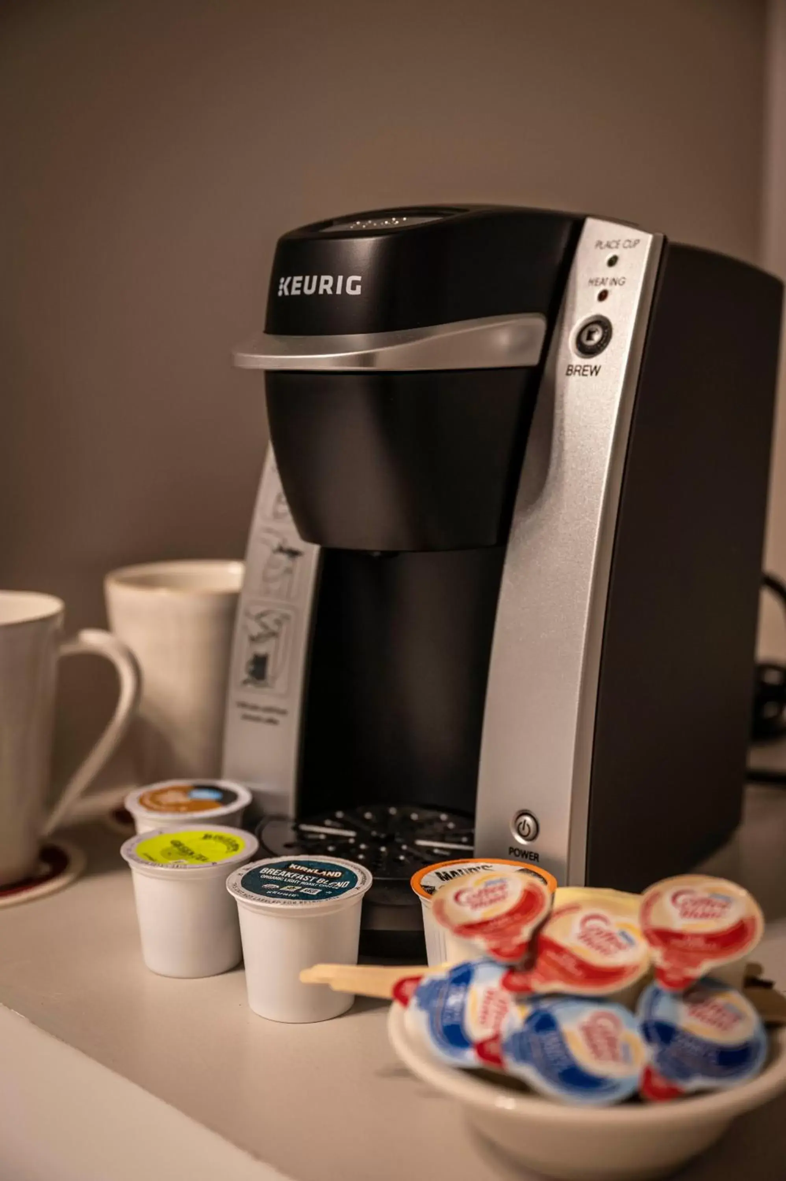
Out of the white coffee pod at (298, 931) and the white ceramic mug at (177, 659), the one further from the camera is the white ceramic mug.
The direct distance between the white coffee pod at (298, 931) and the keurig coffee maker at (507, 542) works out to 16 centimetres.
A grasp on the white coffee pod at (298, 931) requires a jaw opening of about 6 centimetres.
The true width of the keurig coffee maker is 18 centimetres.
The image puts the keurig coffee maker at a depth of 66 centimetres.
